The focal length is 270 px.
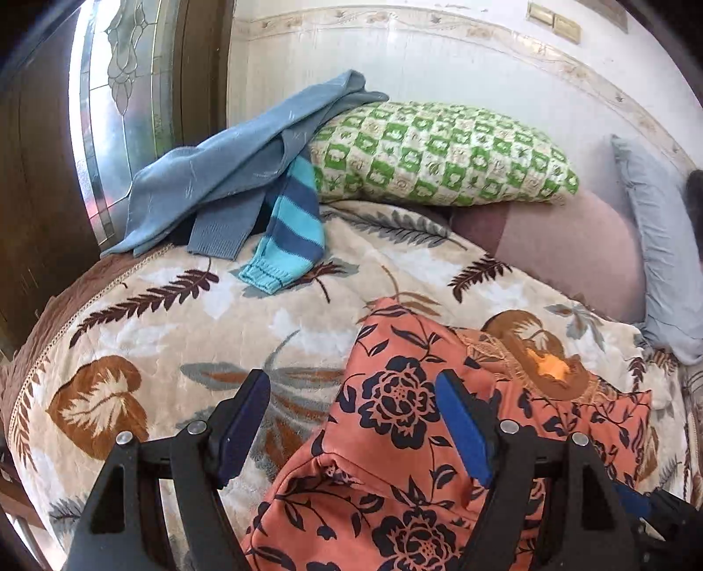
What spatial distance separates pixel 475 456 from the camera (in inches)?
2.73

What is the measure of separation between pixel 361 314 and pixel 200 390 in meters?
0.185

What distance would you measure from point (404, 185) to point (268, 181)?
0.214m

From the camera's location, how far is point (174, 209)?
12.79 inches

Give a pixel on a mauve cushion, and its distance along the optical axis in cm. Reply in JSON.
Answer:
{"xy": [567, 251], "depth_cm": 41.6}

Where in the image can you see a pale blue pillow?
(659, 246)

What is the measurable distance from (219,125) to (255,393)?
41.48 inches

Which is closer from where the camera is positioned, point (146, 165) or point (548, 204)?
point (548, 204)

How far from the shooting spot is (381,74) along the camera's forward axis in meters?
0.592

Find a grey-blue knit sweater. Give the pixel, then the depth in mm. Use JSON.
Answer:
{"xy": [229, 171], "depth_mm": 320}

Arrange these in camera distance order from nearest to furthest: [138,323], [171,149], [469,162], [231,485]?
[231,485], [138,323], [469,162], [171,149]

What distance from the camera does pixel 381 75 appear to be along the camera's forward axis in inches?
23.45

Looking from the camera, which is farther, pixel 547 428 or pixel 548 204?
pixel 548 204

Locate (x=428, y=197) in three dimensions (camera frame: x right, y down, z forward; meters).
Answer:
(0.132, -0.177, 0.422)

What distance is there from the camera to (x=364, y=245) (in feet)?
1.230

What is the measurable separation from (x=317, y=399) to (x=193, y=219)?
33.3cm

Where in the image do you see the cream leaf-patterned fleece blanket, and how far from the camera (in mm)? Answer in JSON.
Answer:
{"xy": [185, 316], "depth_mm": 269}

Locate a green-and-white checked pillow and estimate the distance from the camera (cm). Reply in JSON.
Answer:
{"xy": [444, 154], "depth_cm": 37.4}

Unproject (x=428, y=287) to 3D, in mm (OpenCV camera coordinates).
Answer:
(107, -21, 358)

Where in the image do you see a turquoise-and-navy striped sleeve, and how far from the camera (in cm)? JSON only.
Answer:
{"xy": [290, 229], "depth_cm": 37.5}

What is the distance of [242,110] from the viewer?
801mm

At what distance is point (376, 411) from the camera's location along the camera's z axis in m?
0.186

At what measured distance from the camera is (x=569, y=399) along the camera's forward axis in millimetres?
233
